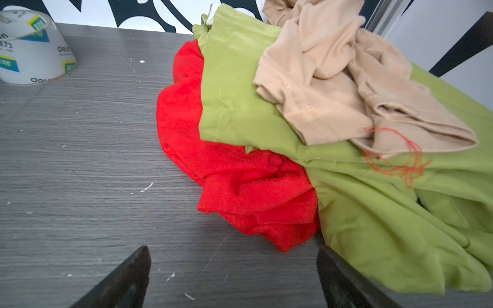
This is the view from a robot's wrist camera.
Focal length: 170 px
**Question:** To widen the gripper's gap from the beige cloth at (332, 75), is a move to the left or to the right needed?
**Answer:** Left.

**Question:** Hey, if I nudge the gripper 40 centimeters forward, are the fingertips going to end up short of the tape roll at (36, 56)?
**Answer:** Nope.

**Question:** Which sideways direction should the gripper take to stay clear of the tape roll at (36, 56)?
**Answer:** Right.

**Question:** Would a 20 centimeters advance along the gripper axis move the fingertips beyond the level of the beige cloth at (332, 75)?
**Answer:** Yep.

